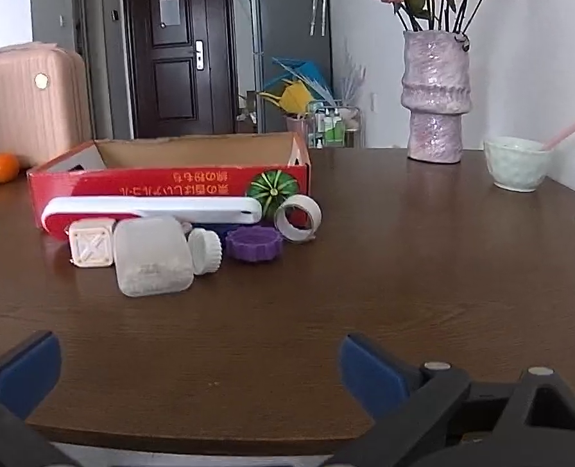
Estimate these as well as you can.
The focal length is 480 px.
farther from camera: point <340, 138> or the tape roll at <299, 218>? Reply in plain English.

Point <340, 138>, I'd say.

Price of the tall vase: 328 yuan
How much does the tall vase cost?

328 yuan

closest to cam between the point at <206, 250> and point <156, 35>? Reply in plain English.

It's the point at <206, 250>.

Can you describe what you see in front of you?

A dark brown table holds a red open-topped box with several small items in front of it, including pale blocks, a purple ribbed piece and a white ring. Further back are a tall vase with flowers, a pale bowl and some other containers. Behind the table there is a dark door and a pink suitcase-like object.

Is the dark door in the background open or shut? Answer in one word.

Shut

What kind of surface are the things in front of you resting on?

A dark brown tabletop

